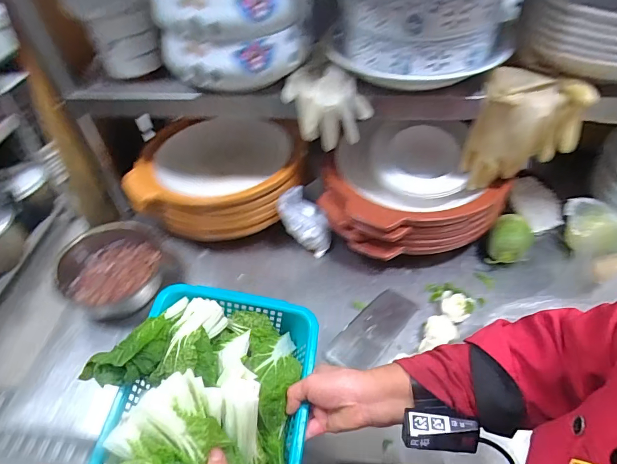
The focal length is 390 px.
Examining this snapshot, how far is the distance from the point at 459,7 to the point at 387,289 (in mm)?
491

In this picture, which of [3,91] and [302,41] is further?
[3,91]

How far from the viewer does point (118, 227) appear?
817mm

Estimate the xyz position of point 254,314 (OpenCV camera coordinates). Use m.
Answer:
(-0.074, 0.113, 0.517)

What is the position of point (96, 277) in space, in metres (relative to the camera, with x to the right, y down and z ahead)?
(-0.437, 0.095, 0.788)

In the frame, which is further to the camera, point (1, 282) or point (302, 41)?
point (1, 282)

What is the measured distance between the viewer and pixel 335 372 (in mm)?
430

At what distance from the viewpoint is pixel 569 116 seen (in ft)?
2.20

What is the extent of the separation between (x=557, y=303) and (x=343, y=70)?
1.738 feet

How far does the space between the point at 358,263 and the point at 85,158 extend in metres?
0.63

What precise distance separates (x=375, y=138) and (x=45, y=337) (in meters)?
1.81

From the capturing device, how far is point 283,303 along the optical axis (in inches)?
20.40

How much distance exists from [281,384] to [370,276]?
43.0 centimetres

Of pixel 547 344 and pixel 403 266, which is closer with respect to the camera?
pixel 547 344

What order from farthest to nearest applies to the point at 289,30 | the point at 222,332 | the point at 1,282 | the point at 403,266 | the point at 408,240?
1. the point at 1,282
2. the point at 403,266
3. the point at 408,240
4. the point at 289,30
5. the point at 222,332

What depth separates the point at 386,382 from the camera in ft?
1.32

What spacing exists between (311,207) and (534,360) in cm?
56.7

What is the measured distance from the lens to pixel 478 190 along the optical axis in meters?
0.79

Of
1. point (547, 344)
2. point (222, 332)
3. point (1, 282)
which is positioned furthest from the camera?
point (1, 282)

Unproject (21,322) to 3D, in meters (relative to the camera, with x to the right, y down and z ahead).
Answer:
(-1.299, 0.414, 1.708)

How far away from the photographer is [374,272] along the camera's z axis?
0.84m

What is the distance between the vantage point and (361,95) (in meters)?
0.69

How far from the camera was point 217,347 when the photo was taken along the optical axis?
49.9 cm
